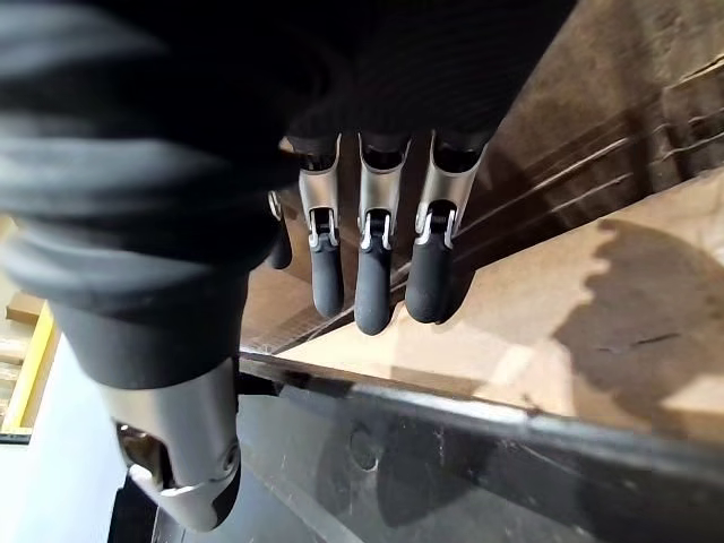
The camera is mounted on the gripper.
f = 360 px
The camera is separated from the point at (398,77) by 6.0 centimetres.
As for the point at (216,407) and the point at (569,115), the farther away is the point at (569,115).
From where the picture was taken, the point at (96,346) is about 6.0 centimetres away.
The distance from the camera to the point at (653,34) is 8.1 centimetres.
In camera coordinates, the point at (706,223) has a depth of 9.7 centimetres.
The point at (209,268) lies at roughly 5.6 centimetres from the camera.
